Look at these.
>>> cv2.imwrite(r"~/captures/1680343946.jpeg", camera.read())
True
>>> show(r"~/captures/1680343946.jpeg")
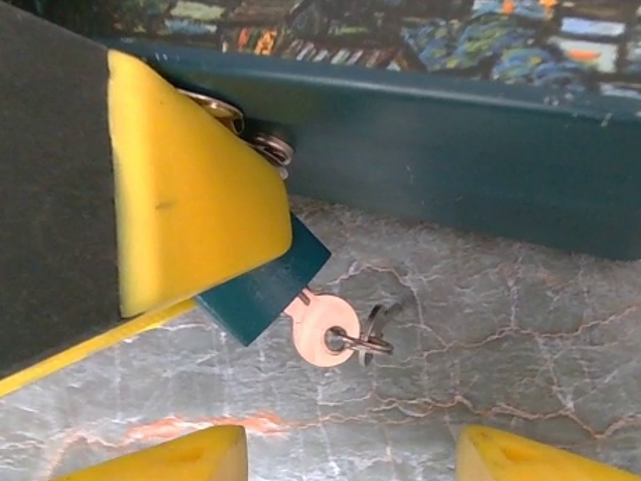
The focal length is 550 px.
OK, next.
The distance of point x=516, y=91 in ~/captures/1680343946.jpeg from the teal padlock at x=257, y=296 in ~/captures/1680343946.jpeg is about 2.5 inches.
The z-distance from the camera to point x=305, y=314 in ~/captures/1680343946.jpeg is 5.7 inches.
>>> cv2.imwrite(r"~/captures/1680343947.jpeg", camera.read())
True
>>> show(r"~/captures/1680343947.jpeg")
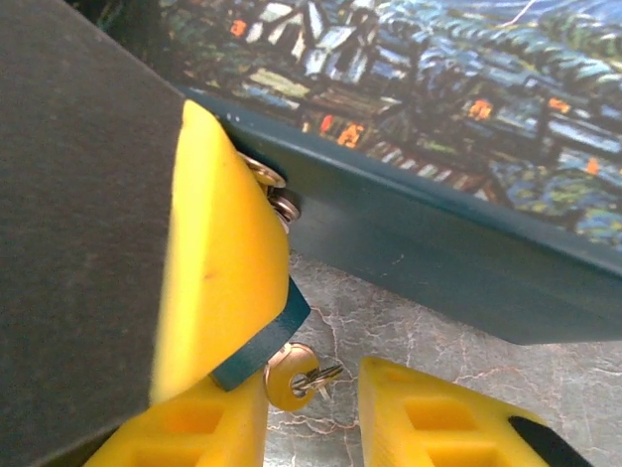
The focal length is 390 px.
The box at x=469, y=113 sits 2.0 inches from the camera.
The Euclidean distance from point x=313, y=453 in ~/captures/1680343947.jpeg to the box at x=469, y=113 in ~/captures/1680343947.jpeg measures 4.4 inches.
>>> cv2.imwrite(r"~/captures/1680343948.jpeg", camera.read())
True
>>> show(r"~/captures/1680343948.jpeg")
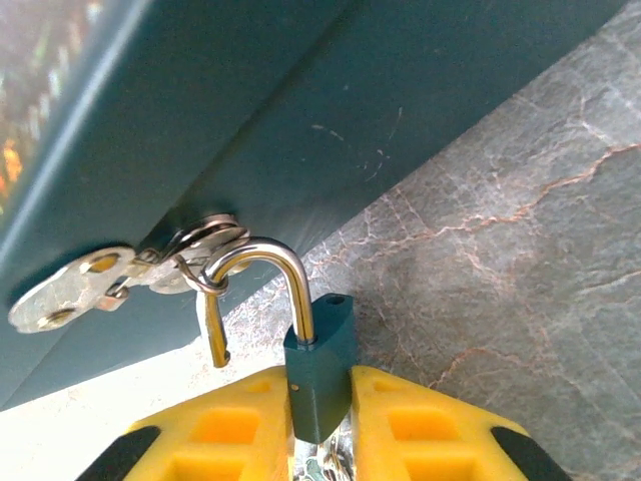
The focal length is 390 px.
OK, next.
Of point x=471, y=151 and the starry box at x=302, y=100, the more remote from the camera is point x=471, y=151.
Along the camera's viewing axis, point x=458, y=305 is 3.5 inches out.
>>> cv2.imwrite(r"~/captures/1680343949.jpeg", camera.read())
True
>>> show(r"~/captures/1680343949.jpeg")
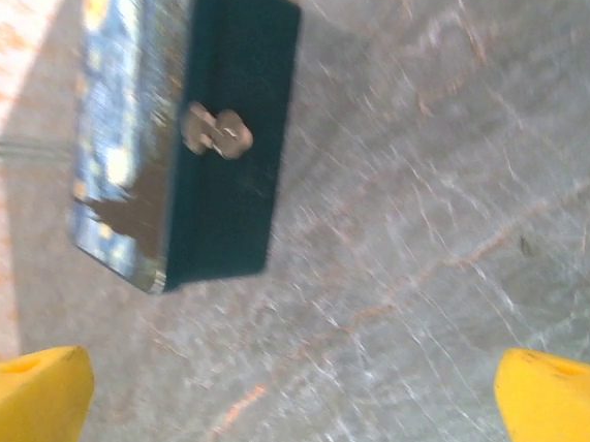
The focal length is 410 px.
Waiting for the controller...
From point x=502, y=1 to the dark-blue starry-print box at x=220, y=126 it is 5.3 inches.
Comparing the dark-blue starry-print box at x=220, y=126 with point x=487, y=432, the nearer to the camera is point x=487, y=432.
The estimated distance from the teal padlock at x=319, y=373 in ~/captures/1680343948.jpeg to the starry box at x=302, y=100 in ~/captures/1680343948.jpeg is 2.2 inches.
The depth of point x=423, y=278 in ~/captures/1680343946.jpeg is 5.7 inches.
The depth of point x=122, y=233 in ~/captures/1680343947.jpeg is 1.7 inches.
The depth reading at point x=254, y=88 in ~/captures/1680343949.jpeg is 8.6 inches.
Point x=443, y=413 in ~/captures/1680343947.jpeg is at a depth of 2.8 inches.
